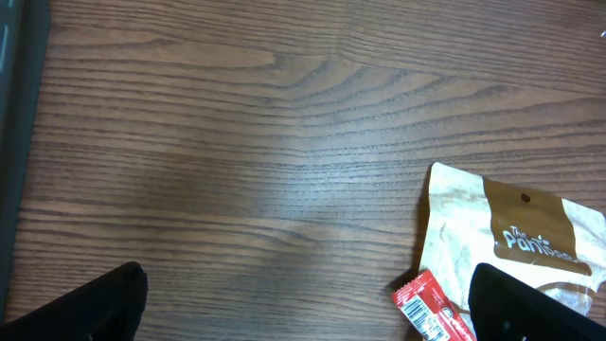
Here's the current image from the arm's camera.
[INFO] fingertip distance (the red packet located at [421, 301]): 0.153 metres.
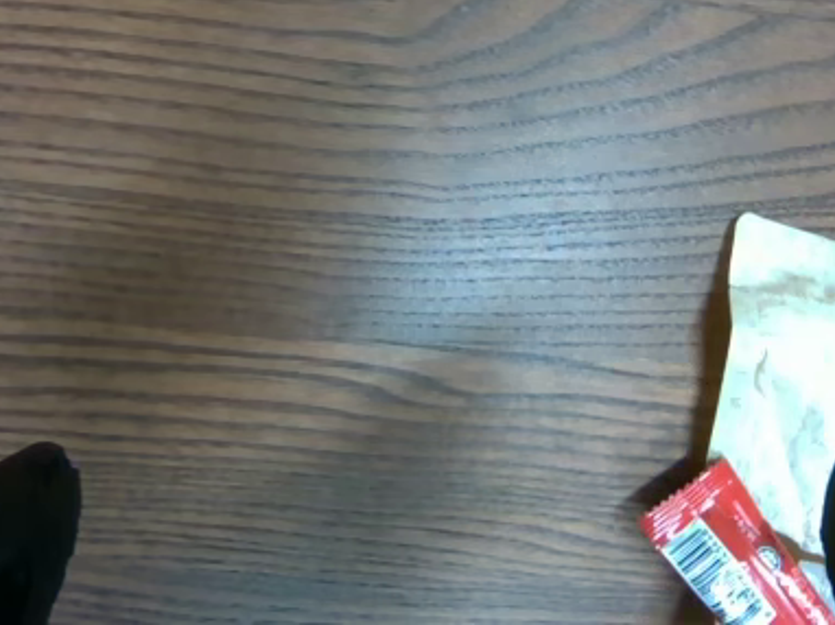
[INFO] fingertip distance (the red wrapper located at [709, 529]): 0.152 metres.
